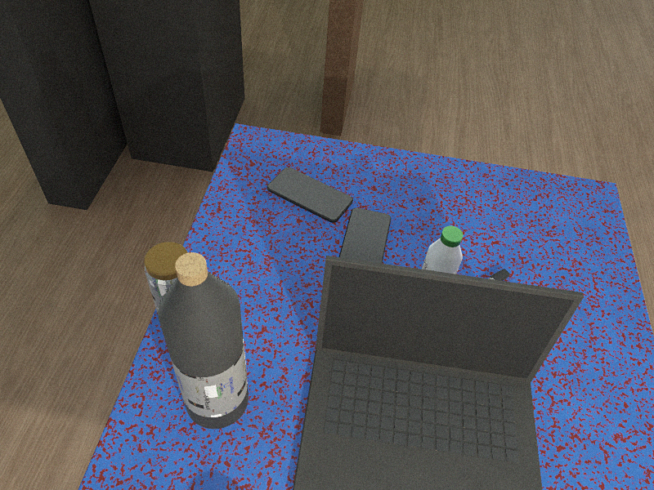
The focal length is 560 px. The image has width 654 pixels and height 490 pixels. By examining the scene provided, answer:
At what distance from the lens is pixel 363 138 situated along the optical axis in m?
2.295

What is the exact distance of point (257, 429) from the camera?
767 millimetres

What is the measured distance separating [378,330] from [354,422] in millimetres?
130

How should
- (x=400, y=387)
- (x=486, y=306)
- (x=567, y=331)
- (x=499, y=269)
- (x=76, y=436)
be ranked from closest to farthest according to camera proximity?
(x=486, y=306), (x=400, y=387), (x=567, y=331), (x=499, y=269), (x=76, y=436)

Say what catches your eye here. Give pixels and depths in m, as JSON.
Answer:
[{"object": "phone", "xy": [365, 236], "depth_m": 0.992}, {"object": "bottle", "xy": [205, 343], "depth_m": 0.588}, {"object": "laptop", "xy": [426, 380], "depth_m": 0.817}]

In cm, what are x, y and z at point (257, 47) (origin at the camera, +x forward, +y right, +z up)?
(267.1, -33.3, 94.0)

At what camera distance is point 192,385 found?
66.6 centimetres

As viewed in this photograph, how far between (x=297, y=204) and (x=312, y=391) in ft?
1.223

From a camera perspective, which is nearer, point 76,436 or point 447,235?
point 447,235

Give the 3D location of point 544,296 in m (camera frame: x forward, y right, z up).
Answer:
(0.698, 0.270, -0.065)

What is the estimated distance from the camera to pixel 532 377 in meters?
0.819

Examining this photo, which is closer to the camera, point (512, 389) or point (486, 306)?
point (486, 306)

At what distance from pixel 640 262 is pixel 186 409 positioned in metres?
1.770

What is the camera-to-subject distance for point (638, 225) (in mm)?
2080

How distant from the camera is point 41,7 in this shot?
1.507m

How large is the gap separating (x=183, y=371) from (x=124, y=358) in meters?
1.057

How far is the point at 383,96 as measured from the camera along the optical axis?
248.8 centimetres

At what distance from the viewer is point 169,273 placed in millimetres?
766
